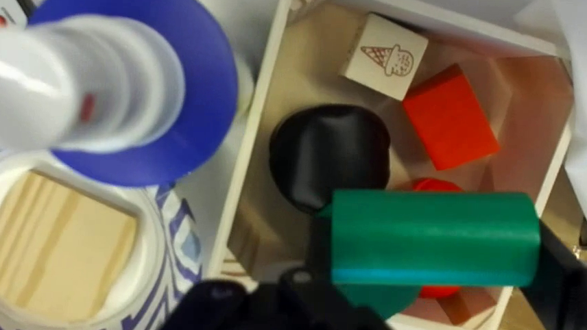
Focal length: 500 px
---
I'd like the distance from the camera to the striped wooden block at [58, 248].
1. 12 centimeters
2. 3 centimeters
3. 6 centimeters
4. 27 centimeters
4
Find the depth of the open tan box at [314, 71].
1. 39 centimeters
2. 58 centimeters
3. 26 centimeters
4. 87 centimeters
3
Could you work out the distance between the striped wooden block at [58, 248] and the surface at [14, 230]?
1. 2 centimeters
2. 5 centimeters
1
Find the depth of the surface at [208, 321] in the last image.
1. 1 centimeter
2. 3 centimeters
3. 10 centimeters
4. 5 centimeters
3
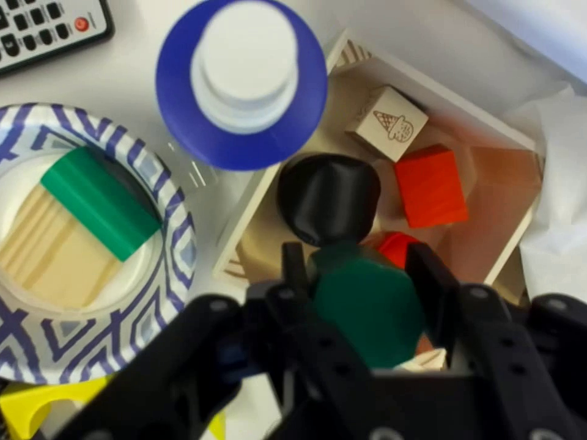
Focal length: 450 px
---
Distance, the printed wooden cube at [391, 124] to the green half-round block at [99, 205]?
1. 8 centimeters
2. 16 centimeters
2
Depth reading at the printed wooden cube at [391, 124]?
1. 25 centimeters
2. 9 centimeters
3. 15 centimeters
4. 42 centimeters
1
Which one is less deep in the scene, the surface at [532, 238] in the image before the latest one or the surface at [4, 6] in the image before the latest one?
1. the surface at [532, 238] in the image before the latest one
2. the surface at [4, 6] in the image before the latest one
1
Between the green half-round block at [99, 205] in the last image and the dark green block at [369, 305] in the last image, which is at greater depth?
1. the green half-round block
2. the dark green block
1
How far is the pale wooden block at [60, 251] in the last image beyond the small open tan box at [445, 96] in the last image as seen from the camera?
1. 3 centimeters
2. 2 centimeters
1
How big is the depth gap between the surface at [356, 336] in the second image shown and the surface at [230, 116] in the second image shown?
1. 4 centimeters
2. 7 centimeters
1
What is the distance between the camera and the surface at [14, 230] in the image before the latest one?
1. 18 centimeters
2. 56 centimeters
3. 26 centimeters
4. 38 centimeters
3
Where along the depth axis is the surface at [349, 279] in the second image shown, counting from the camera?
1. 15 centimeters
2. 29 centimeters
1
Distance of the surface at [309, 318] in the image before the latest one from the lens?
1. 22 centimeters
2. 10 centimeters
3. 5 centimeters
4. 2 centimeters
2
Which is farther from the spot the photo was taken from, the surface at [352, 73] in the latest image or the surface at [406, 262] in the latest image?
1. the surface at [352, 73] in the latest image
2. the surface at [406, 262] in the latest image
1
